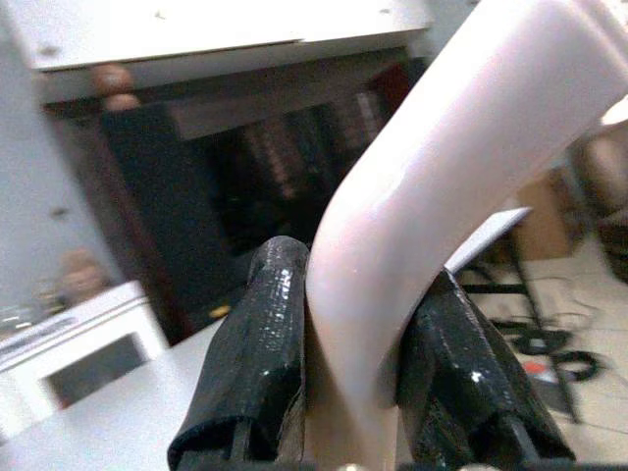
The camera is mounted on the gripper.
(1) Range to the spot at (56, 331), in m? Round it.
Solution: It's roughly 1.00 metres from the lens.
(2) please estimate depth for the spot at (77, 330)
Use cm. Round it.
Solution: Around 101 centimetres.
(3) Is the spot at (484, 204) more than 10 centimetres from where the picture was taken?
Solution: no
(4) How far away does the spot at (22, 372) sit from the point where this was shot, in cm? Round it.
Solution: I'd estimate 94 centimetres.
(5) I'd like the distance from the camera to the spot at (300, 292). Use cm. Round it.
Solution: 7 centimetres.
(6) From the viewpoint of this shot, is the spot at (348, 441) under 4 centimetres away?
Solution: no
